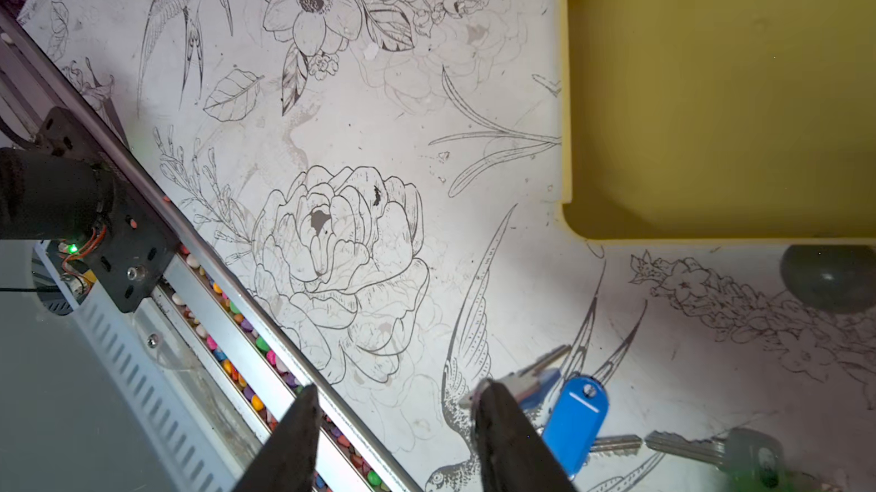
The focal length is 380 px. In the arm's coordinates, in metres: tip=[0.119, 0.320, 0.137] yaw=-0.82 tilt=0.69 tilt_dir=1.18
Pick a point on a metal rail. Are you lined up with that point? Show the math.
Metal rail: pixel (222, 281)
Spot straight below the gripper: (478, 323)
Gap right in the image ≈ -0.188 m
Gap up in the image ≈ 0.018 m
Image right, in the arm's axes = (cos(yaw), sin(yaw)) = (cos(-0.82), sin(-0.82)) = (0.682, -0.731)
Image up, in the arm's axes = (-sin(yaw), cos(yaw)) = (0.731, 0.682)
Move = gap right × image right + gap up × image up = -0.188 × (0.682, -0.731) + 0.018 × (0.731, 0.682) = (-0.115, 0.150) m
Target = tip + move = (0.119, 0.320) + (-0.115, 0.150) = (0.004, 0.470) m
Distance to move = √((-0.115)² + 0.150²) = 0.189 m
Lined up (within 0.02 m)? 0.189 ≥ 0.02, so no
